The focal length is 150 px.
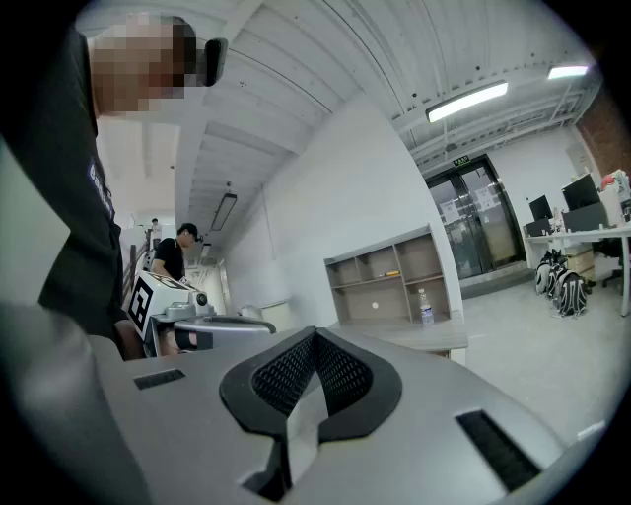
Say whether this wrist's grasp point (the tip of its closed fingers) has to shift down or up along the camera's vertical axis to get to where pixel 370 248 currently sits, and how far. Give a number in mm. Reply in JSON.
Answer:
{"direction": "up", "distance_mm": 87}

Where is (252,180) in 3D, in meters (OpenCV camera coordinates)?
(-1.021, -1.133, 2.116)

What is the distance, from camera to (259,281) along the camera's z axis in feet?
7.815

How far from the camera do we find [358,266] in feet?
3.659

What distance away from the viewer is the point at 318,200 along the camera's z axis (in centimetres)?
148.3

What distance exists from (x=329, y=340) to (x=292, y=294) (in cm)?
181.1

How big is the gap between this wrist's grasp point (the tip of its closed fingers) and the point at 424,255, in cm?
108.2

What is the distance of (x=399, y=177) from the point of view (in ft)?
3.159

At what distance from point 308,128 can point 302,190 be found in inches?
30.95

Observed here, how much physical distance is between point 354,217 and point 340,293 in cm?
68.7

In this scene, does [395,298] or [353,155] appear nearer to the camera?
[395,298]

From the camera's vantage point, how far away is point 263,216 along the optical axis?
2.224 meters

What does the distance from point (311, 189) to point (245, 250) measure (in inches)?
73.53

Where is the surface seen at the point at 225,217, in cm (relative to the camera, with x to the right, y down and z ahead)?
(-153.7, -58.6, 222.0)

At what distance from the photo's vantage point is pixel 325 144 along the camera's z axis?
139.0cm

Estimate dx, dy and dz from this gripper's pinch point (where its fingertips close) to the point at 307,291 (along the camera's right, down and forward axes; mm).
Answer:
(-109, 384, 1532)

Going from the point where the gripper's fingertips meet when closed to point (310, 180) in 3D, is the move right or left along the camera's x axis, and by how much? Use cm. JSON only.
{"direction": "left", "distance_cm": 7.5}

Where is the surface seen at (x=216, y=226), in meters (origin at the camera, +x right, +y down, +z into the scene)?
(-1.839, -0.478, 2.389)

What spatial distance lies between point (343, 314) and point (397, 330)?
54.3 centimetres

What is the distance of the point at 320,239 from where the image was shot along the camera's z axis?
1.484m

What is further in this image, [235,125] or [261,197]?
[261,197]

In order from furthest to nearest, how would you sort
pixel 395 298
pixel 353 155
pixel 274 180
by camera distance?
1. pixel 274 180
2. pixel 353 155
3. pixel 395 298

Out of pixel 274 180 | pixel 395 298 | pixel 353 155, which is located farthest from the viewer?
pixel 274 180

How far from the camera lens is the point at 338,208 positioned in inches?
52.45

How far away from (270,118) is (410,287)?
6.670 feet

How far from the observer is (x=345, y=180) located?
1268mm
